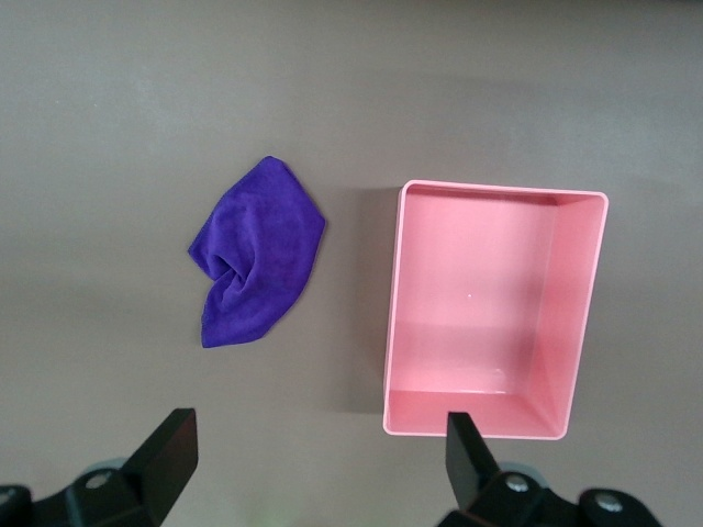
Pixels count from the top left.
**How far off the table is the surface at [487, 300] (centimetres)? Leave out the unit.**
0.0

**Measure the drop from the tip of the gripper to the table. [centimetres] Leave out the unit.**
43.4

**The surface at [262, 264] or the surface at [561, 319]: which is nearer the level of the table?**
surface at [262, 264]

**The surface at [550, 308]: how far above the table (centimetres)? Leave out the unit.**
2.1

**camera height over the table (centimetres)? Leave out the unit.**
58.2

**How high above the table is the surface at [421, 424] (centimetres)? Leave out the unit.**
7.8

